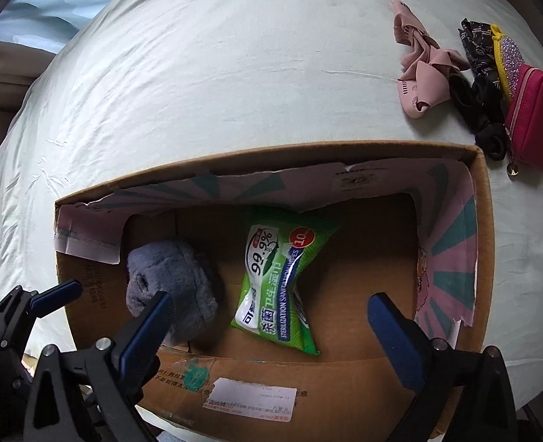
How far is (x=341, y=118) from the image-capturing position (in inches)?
6.65

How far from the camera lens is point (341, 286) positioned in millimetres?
169

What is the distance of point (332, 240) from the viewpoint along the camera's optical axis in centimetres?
17.2

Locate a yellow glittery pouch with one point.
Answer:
[508, 61]

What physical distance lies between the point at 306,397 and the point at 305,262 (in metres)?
0.104

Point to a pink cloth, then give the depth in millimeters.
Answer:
(422, 71), 129 millimeters

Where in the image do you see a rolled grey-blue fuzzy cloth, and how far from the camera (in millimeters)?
(174, 284), 161 millimeters

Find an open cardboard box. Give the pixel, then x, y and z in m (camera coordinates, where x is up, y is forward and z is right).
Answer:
(451, 149), at (0.031, 0.072, 0.078)

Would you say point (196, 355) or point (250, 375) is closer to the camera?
point (250, 375)

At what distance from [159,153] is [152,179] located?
125 mm

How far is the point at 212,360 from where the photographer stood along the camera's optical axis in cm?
19.2

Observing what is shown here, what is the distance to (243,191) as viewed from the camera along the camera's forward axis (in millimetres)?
137

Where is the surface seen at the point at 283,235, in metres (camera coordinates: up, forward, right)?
(-0.010, 0.161, 0.008)

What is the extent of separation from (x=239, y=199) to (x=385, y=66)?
7.12 inches

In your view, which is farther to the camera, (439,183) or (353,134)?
(353,134)

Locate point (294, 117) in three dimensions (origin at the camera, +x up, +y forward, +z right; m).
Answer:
(0.087, 0.179, 0.019)

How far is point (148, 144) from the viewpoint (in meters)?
0.219

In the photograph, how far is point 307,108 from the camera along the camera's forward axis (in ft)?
0.577

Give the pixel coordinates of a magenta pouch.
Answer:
(533, 116)

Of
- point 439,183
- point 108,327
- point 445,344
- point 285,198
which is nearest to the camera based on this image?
point 445,344

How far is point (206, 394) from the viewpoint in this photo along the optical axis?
137mm

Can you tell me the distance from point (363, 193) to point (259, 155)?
0.294 ft
